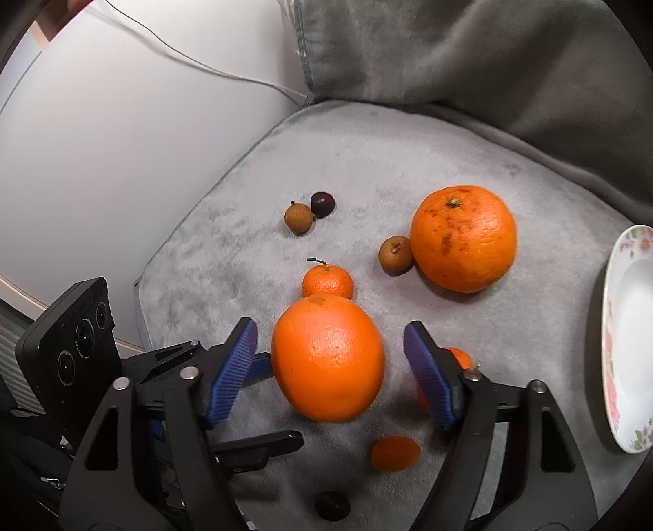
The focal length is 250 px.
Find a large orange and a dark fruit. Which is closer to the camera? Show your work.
Large orange: pixel (327, 345), depth ≈ 11.3 cm
Dark fruit: pixel (323, 203), depth ≈ 22.7 cm
Comparison: 11.3 < 22.7
Closer to the camera: large orange
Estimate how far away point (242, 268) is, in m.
0.24
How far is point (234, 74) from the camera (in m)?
0.28
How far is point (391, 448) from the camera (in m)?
0.11
